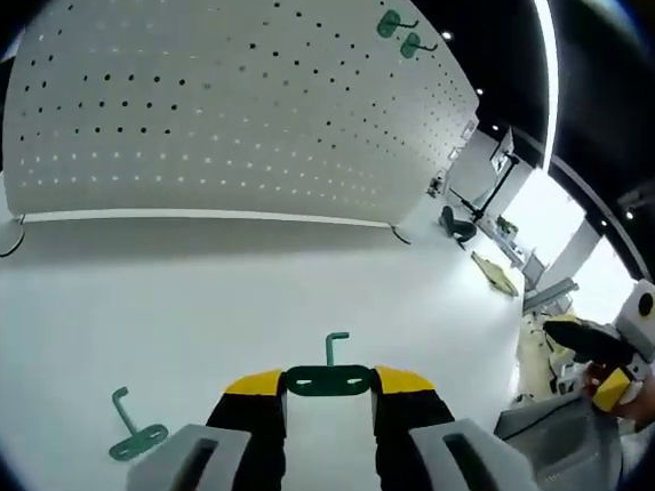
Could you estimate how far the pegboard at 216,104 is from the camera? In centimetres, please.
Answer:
18.8 centimetres
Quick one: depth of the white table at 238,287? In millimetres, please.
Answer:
216 millimetres
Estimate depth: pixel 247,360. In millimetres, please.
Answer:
163 millimetres
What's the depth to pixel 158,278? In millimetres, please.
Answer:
175 millimetres
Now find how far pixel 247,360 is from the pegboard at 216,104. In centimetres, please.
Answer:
23.2 centimetres
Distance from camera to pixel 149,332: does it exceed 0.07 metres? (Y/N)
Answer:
Y
